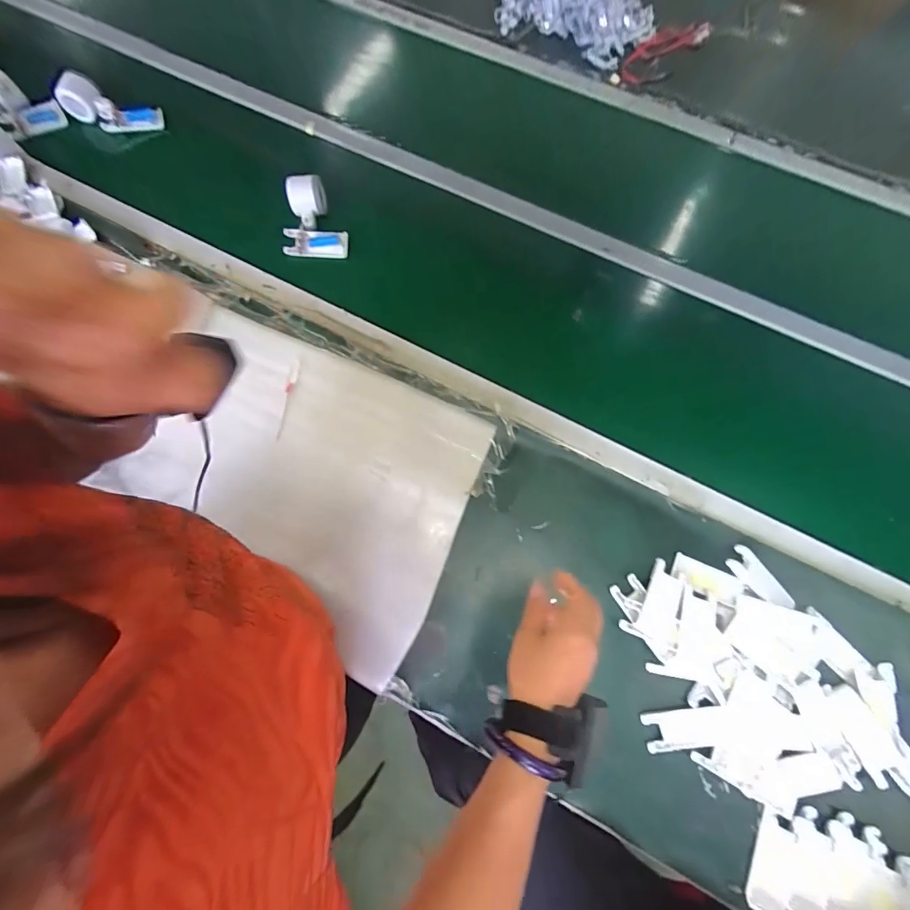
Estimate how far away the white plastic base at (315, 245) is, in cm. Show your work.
Endpoints: (282, 247), (348, 251)
Physical size ≈ 11.1 cm
Size in pixels = sqrt((348 - 282)^2 + (251 - 247)^2) = 66 px
Focal length ≈ 420 px
Distance = focal length * physical size / size in pixels = 420 * 11.1 / 66 = 70.6 cm
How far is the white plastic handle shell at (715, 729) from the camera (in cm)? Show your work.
Endpoints: (643, 725), (804, 722)
Physical size ≈ 19.3 cm
Size in pixels = sqrt((804 - 643)^2 + (725 - 722)^2) = 161 px
Distance = focal length * physical size / size in pixels = 420 * 19.3 / 161 = 50.3 cm
